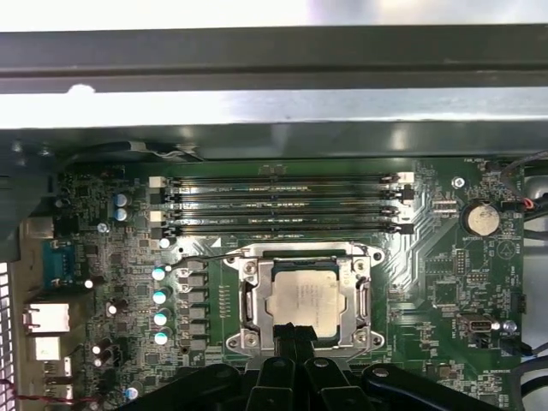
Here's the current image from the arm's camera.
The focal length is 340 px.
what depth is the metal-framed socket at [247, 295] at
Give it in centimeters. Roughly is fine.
The estimated depth of the metal-framed socket at [247, 295] from the camera is 22 cm.

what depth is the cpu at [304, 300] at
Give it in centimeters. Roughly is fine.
The estimated depth of the cpu at [304, 300] from the camera is 21 cm.

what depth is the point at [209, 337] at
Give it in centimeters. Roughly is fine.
The estimated depth of the point at [209, 337] from the camera is 22 cm.

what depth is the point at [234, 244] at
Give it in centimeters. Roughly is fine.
The estimated depth of the point at [234, 244] from the camera is 22 cm.

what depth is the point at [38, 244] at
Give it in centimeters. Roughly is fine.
The estimated depth of the point at [38, 244] from the camera is 21 cm.

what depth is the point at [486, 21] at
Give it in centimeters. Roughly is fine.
The estimated depth of the point at [486, 21] from the camera is 7 cm.

